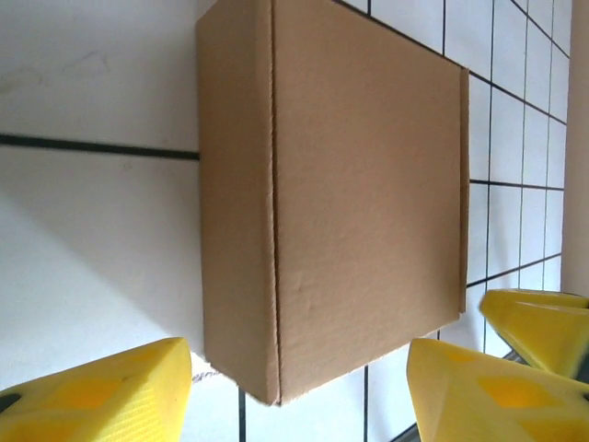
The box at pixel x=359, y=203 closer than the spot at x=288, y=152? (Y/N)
N.
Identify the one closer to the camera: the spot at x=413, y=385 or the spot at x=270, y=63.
spot at x=413, y=385
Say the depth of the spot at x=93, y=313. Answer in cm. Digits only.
13.5
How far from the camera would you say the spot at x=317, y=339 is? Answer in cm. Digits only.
14.1
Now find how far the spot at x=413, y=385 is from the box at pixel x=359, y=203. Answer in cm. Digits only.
8.1
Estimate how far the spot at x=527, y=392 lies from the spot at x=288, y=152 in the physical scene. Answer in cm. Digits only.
9.5
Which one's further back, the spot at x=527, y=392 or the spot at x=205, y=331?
spot at x=205, y=331
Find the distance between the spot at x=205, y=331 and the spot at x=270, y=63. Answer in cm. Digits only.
11.5
